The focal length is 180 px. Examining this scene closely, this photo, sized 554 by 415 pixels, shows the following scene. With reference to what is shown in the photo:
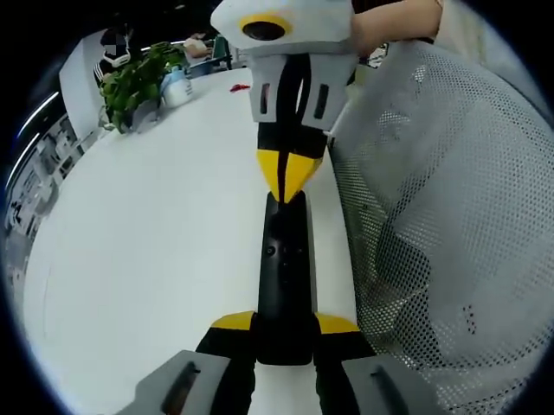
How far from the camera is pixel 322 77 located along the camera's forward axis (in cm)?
9.6

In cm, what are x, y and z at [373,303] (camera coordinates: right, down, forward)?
(8.0, 7.5, 14.2)

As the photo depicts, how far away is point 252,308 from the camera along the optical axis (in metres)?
0.131

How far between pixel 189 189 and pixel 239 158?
81 millimetres

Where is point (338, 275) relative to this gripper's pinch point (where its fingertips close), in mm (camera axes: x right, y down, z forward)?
(45, -6, 18)

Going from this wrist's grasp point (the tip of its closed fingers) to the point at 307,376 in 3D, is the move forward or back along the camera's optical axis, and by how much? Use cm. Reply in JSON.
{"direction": "back", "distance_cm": 2.8}

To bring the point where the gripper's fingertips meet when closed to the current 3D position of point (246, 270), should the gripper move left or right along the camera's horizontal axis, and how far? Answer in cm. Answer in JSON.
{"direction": "left", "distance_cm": 3.2}

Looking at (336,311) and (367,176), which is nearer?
(336,311)

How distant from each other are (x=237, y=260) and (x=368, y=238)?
5.30 inches

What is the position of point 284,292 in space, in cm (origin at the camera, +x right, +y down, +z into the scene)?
(-0.2, 5.2, 12.5)

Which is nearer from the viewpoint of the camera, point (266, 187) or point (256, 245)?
point (256, 245)

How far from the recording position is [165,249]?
16.0 cm

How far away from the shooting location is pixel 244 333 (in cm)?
7.5

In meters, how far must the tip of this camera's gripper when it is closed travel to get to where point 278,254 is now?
0.030

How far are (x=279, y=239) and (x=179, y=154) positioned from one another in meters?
0.246

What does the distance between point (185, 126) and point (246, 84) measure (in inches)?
14.58

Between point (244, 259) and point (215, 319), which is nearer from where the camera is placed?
point (215, 319)

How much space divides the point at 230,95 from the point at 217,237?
50.0 centimetres

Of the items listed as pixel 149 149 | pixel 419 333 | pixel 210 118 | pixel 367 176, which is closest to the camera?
pixel 419 333

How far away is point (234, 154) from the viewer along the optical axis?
0.246 meters

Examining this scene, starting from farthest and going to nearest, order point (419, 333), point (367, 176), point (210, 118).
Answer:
1. point (210, 118)
2. point (367, 176)
3. point (419, 333)

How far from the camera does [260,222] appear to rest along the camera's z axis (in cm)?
17.7

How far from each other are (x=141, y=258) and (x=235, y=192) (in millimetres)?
136

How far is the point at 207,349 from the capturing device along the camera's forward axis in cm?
6.1

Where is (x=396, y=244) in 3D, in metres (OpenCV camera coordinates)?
(0.108, 0.023, 0.157)

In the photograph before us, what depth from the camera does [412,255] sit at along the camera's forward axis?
0.459ft

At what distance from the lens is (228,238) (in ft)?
0.550
